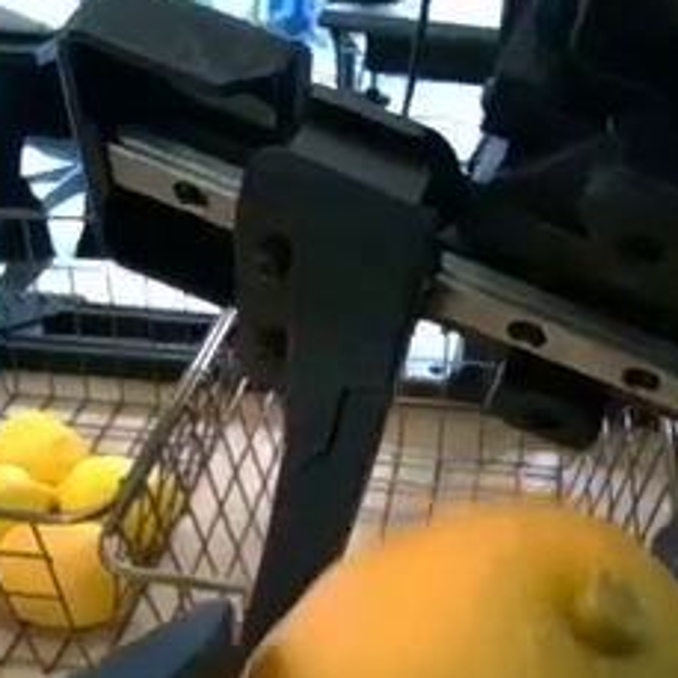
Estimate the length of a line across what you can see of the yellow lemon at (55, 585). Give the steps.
Physical span: about 5.1 cm
Edge pixels: (53, 526), (58, 630)
Span in the image = sqrt((58 - 53)^2 + (630 - 526)^2) = 104 px
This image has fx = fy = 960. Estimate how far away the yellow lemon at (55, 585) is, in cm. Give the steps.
Depth = focal length * physical span / span in the image = 960 * 5.1 / 104 = 47.1 cm
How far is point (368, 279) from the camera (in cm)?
14.3
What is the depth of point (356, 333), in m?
0.145
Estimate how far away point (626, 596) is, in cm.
9.5
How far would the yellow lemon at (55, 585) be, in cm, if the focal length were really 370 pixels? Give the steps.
Depth = focal length * physical span / span in the image = 370 * 5.1 / 104 = 18.1 cm
